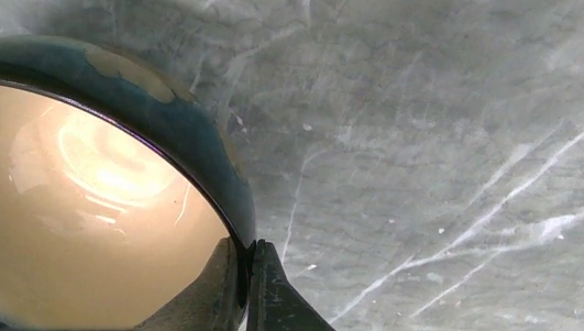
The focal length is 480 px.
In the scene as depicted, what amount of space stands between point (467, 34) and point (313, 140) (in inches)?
2.62

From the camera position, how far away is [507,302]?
0.775ft

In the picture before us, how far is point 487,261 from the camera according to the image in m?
0.222

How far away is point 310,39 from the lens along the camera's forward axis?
170 mm

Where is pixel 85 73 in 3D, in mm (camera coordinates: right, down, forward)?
(-49, -22, 112)

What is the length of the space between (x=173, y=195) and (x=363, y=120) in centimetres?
7.7

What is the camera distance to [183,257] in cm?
16.5

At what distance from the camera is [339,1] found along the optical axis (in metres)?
0.163

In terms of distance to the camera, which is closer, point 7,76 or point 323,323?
point 323,323

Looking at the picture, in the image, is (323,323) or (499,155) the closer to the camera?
(323,323)

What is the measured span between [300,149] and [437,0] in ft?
0.239

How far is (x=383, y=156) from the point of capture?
19.5 centimetres

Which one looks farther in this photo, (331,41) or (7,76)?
(331,41)

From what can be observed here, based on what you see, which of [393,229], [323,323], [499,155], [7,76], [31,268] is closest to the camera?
[323,323]

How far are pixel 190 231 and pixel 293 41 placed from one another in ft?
0.249

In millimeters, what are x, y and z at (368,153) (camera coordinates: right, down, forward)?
(31, -5, 194)

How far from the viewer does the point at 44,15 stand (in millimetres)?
170

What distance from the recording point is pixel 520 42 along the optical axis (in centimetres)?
16.8

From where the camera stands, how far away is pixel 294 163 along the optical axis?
0.198m

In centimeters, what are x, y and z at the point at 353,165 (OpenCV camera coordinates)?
(2.5, 0.0, 19.7)

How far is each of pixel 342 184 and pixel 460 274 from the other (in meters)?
0.077

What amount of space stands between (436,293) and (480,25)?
0.130 m

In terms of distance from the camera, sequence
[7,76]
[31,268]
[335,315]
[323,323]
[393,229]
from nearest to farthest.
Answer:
[323,323]
[7,76]
[31,268]
[393,229]
[335,315]
